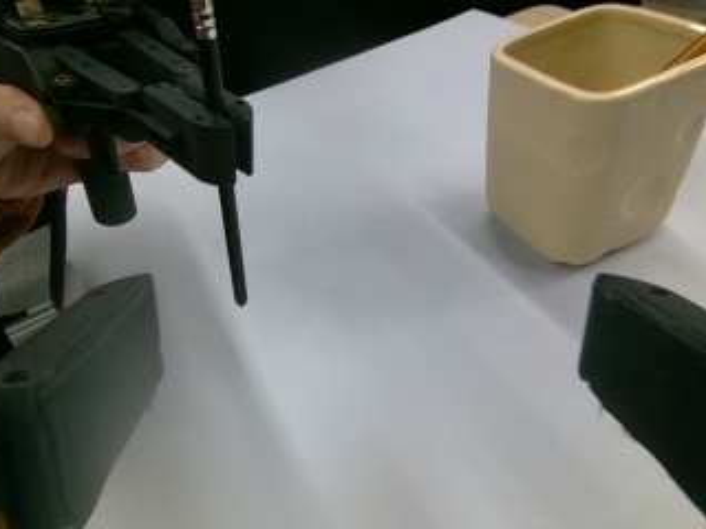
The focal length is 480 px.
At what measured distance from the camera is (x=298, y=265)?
1.047 ft

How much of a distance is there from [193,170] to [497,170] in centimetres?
18.7

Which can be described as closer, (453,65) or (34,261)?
(453,65)

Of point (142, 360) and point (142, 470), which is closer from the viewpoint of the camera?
point (142, 360)

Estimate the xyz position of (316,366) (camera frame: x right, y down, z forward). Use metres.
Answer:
(-0.020, 0.056, 0.262)

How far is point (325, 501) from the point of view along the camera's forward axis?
0.212 m

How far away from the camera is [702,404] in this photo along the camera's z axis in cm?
7.3

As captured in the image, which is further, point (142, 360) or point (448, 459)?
point (448, 459)

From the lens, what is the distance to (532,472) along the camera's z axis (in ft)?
0.681

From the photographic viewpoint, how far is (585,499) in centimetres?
19.8

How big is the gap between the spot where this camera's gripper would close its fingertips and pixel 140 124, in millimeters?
107

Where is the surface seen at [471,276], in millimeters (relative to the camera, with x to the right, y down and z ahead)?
(70, 7, 289)

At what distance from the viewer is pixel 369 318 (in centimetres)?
27.9

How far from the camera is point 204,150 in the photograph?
15.0cm

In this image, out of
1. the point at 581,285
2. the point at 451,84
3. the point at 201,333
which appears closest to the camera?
the point at 581,285

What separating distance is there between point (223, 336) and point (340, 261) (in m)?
0.089

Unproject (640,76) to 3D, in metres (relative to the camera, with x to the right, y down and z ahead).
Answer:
(0.153, -0.101, 0.262)

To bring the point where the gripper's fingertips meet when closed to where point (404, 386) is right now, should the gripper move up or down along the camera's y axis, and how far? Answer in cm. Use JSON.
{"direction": "down", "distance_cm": 5.4}

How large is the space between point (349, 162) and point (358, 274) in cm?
12.8

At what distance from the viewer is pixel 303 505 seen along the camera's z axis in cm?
21.2

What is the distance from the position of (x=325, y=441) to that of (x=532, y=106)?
18.9 centimetres

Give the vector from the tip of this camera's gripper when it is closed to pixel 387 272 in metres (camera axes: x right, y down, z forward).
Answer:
(0.018, -0.004, 0.189)

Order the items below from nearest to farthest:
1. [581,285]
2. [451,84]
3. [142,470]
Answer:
[142,470] → [581,285] → [451,84]

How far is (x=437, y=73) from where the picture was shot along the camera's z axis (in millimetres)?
476

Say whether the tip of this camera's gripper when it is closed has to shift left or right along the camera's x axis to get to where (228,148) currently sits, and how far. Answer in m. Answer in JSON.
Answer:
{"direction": "left", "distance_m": 0.043}

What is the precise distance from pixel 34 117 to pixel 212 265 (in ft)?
0.570

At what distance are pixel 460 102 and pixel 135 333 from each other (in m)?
0.413
